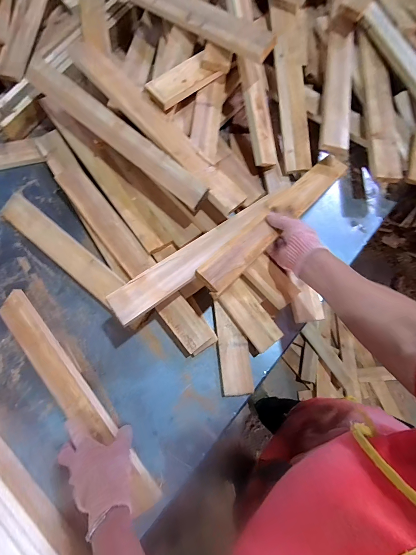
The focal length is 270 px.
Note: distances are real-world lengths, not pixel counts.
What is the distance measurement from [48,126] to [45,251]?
37.4 cm

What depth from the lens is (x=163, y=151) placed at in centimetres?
55.6

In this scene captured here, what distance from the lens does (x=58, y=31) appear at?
0.749m

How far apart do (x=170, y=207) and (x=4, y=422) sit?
1.803 feet

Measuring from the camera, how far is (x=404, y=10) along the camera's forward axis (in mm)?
757

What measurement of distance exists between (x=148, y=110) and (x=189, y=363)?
0.537 meters

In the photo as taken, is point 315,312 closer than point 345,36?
Yes

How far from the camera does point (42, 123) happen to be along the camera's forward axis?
0.722 m

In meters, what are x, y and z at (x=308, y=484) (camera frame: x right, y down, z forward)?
(0.091, 0.188, 0.247)

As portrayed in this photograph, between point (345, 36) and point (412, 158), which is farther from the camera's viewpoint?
point (345, 36)

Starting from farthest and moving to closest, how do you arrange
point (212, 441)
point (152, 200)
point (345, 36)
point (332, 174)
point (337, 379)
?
point (337, 379) > point (345, 36) > point (332, 174) > point (152, 200) > point (212, 441)

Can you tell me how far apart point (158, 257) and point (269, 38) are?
0.511 metres

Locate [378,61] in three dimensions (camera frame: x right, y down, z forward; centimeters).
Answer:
(44.0, -55.7, 70.5)

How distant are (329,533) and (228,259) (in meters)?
0.365

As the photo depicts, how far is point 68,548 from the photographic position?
0.458m

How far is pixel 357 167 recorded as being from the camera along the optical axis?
0.737 meters

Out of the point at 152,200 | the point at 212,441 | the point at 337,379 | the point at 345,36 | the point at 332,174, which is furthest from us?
the point at 337,379

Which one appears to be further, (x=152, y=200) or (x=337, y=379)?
(x=337, y=379)

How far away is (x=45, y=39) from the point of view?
73.1 cm

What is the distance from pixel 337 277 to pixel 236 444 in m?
1.122

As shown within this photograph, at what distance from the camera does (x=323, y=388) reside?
124.8 cm

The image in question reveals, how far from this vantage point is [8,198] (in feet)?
2.191

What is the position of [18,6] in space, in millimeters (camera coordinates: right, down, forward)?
(-479, -685, 688)
